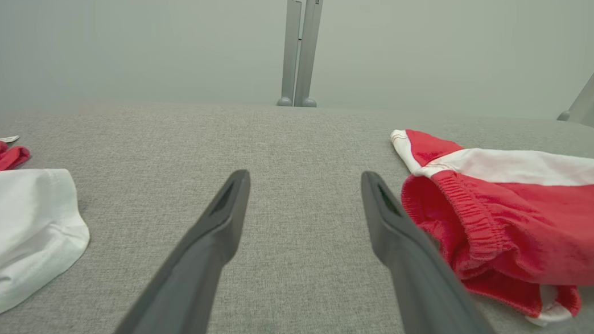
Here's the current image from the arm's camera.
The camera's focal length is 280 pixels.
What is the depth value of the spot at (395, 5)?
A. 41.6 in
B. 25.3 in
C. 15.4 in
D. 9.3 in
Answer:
B. 25.3 in
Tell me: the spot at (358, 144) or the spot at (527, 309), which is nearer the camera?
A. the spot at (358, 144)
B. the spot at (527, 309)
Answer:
B. the spot at (527, 309)
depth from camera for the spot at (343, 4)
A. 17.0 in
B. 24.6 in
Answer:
B. 24.6 in
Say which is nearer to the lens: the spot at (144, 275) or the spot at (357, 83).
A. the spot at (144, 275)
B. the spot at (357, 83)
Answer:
A. the spot at (144, 275)
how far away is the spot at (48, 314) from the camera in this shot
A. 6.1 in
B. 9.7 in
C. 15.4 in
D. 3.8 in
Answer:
A. 6.1 in
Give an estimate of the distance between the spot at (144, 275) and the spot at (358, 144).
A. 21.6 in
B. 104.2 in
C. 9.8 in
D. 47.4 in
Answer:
C. 9.8 in
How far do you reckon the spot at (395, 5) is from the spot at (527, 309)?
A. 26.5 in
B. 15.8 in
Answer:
A. 26.5 in
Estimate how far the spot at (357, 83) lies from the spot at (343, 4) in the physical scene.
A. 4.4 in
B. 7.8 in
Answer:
B. 7.8 in
